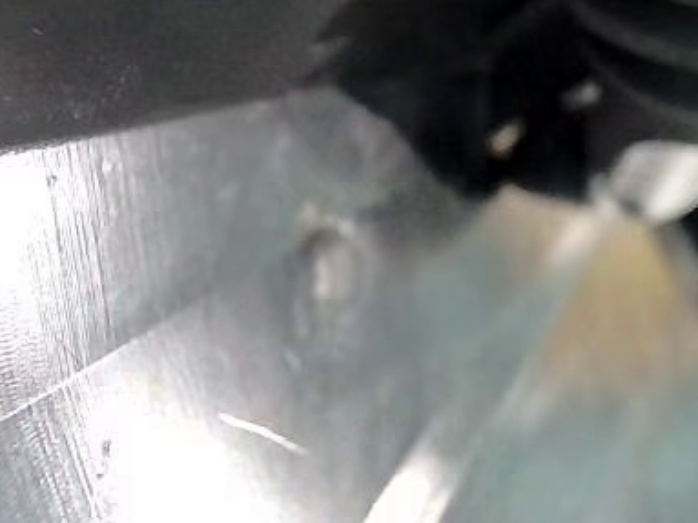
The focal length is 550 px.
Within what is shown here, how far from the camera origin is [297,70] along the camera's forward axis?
81mm

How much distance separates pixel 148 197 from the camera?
0.071 meters

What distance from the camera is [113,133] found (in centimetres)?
6.8

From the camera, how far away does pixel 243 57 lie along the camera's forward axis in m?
0.069

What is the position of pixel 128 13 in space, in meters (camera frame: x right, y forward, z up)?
(-0.022, 0.052, 0.025)

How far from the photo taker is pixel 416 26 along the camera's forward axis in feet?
0.284

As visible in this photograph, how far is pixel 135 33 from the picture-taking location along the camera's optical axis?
2.15 inches

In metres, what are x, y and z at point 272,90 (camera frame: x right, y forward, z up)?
(-0.012, 0.083, 0.027)

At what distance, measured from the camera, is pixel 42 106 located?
57 mm

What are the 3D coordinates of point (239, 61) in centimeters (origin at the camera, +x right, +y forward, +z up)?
(-1.4, 7.0, 2.7)

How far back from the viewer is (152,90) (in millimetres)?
65

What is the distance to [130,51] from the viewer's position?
0.057 meters
